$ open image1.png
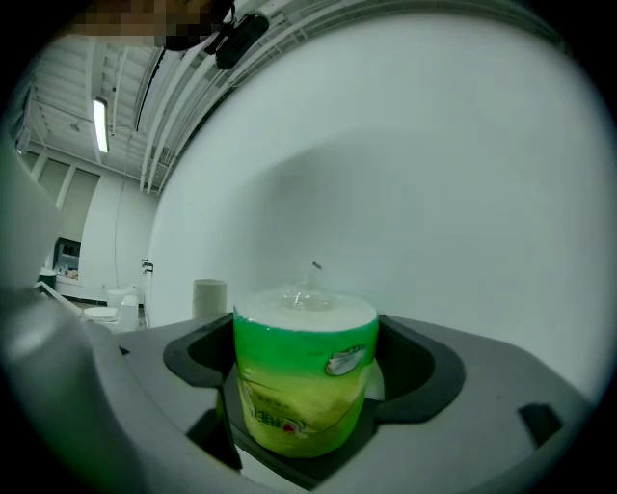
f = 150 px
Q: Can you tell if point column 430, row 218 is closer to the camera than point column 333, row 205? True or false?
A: True.
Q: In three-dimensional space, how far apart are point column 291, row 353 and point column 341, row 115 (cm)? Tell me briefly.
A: ~27.4 cm
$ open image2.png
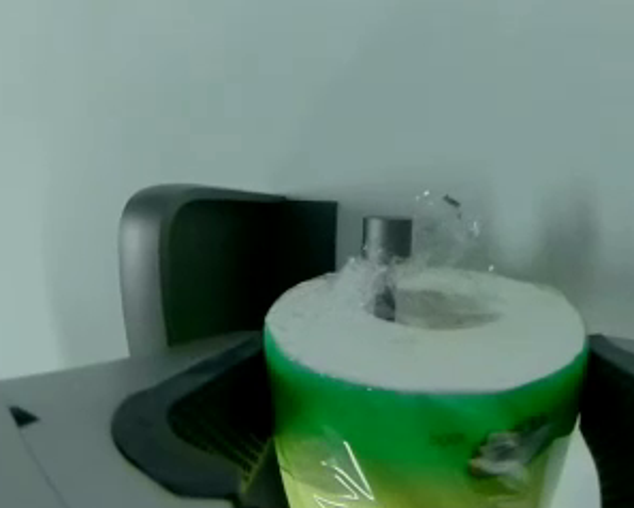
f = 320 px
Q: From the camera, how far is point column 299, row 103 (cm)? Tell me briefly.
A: Maybe 17.7 cm.
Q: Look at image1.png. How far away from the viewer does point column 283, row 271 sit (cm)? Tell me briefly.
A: Estimated at 17.0 cm.
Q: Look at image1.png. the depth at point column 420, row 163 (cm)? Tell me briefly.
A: It's 11.2 cm away.
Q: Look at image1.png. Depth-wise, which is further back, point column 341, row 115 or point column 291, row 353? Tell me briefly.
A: Point column 341, row 115 is further away.
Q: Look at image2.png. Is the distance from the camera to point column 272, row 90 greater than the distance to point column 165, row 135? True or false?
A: False.
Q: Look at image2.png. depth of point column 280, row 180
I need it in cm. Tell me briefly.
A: Point column 280, row 180 sits about 18.9 cm away.
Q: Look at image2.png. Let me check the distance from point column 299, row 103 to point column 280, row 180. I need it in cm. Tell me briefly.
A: Around 4.6 cm.
